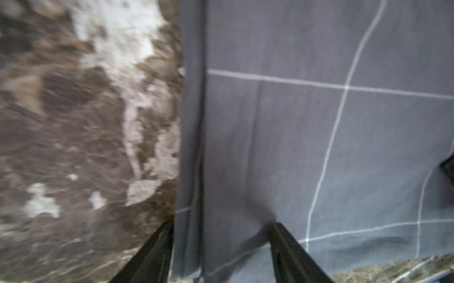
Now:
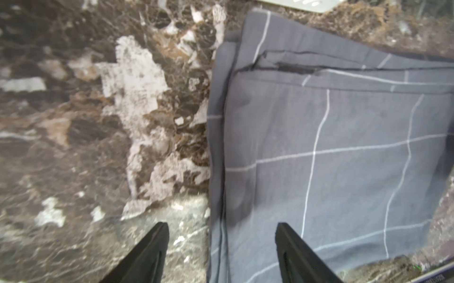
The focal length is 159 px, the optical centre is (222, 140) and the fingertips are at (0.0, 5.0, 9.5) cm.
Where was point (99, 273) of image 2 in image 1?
[111, 268]
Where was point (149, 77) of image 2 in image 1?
[136, 6]
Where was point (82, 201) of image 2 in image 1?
[76, 185]
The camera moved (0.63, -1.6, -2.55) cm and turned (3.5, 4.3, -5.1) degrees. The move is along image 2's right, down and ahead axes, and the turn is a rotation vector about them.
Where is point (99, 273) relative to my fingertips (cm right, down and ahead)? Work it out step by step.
Match in image 1: (111, 268)
Lens distortion: small
Corrected for the turn = (111, 268) rotated by (-3.5, -4.3, 5.1) degrees = (72, 281)
Shift in x = 72 − 99 = -27 px
Pixels from centre = 72 − 222 = -150 px
Depth = (focal length × move right − pixels from centre × move ahead) ÷ shift = (159 × 0.63 − (-150) × (-2.55)) ÷ (-27) = (100.17 − 382.5) ÷ (-27) = -282.33 ÷ (-27) = 10.5 cm
Right of the camera ≈ -8.2 cm
Down from the camera ≈ 8.3 cm
From the fingertips = (right, down, depth) − fingertips = (-8.2, 8.3, 10.5) − (0.0, 5.0, 9.5) = (-8.2, 3.3, 1.0) cm
Would the fingertips close on that exact spot? no
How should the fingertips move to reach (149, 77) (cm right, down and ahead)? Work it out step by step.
Match in image 1: (136, 6)
Lens distortion: small
Corrected for the turn = (136, 6) rotated by (-3.5, -4.3, 5.1) degrees = (137, 9)
Shift in y = 9 − 77 = -68 px
Pixels from centre = 9 − 140 = -131 px
Depth = (focal length × move down − pixels from centre × move ahead) ÷ shift = (159 × (-1.6) − (-131) × (-2.55)) ÷ (-68) = (-254.4 − 334.05) ÷ (-68) = -588.45 ÷ (-68) = 8.7 cm
Right of the camera ≈ -4.0 cm
Down from the camera ≈ -3.2 cm
From the fingertips = (right, down, depth) − fingertips = (-4.0, -3.2, 8.7) − (0.0, 5.0, 9.5) = (-4.0, -8.2, -0.8) cm
Would the fingertips close on that exact spot? no
